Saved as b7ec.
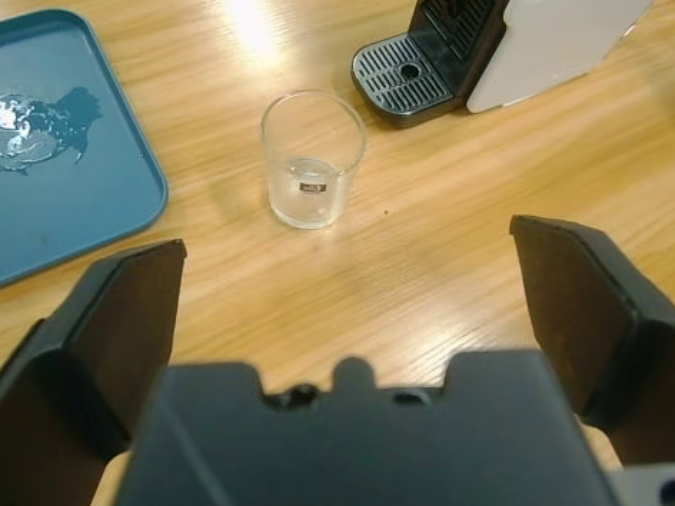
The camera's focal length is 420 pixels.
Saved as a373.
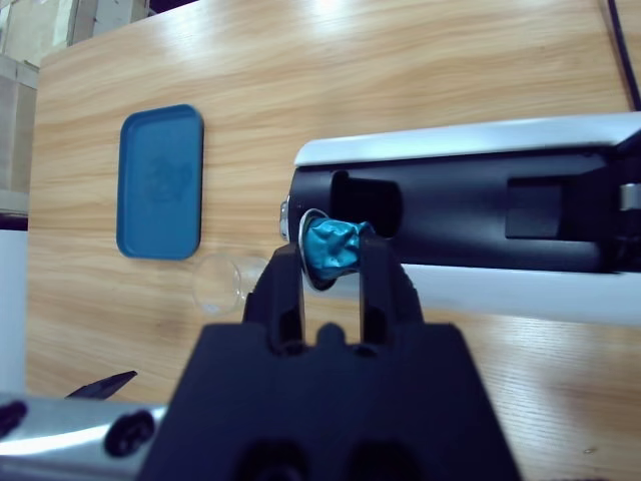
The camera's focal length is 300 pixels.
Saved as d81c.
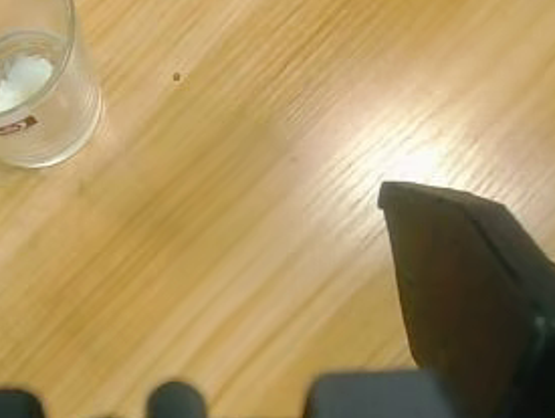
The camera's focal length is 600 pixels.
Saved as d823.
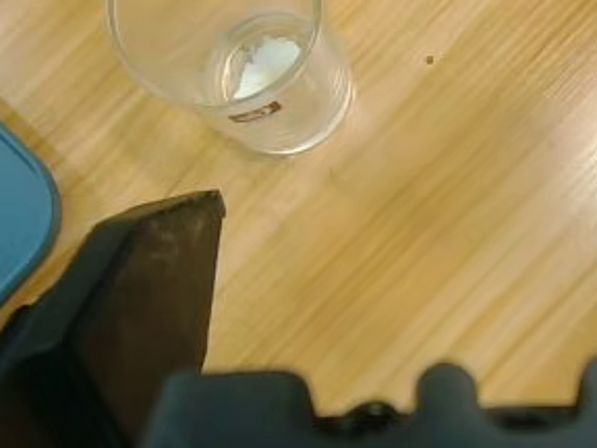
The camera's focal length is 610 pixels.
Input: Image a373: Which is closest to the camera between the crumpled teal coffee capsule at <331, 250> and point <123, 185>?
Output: crumpled teal coffee capsule at <331, 250>
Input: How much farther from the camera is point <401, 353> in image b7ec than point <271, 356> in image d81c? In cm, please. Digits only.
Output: 4.6
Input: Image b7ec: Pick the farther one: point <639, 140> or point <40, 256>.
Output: point <639, 140>
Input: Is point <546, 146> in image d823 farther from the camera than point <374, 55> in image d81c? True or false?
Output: false
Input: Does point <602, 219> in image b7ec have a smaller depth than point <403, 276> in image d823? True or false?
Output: false
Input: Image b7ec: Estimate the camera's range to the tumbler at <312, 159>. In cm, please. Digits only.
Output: 37.5
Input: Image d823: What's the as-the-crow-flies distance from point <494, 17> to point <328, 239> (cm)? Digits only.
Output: 12.7
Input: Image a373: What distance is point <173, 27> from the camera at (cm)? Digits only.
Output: 48.5
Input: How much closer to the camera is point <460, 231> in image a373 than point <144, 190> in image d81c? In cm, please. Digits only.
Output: 14.7
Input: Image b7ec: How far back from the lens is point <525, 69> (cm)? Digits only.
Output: 38.4
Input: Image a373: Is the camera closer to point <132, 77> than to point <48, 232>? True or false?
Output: true
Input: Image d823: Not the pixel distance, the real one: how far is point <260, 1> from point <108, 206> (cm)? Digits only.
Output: 11.7
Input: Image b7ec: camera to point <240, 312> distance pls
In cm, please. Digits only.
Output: 31.5
